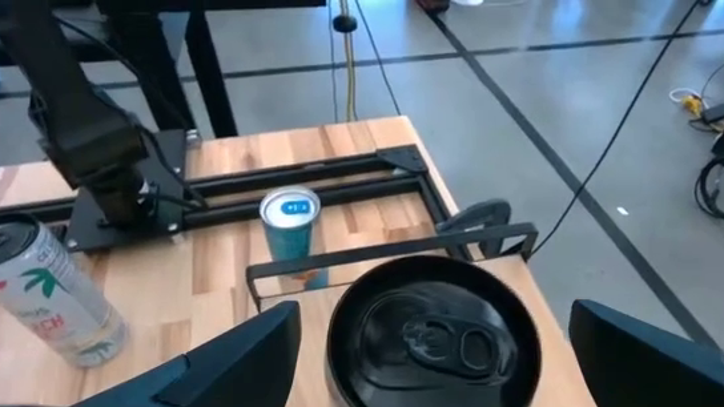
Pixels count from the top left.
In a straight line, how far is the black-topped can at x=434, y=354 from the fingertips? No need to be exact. around 1 cm
